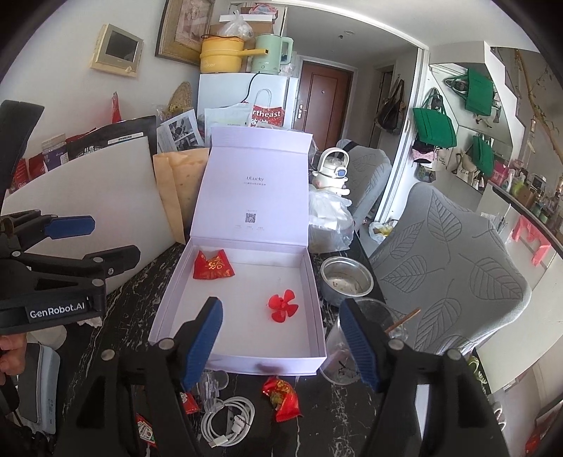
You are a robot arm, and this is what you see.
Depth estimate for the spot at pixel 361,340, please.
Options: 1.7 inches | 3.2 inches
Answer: 3.2 inches
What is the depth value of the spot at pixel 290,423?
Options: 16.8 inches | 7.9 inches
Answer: 7.9 inches
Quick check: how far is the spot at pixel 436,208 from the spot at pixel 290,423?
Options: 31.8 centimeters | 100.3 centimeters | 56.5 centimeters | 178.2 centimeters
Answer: 56.5 centimeters
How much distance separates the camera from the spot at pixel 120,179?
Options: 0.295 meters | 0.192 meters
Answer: 0.295 meters
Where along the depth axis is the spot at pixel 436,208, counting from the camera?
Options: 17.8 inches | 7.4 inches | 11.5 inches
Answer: 17.8 inches
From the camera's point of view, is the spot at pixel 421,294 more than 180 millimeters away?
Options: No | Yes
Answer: Yes
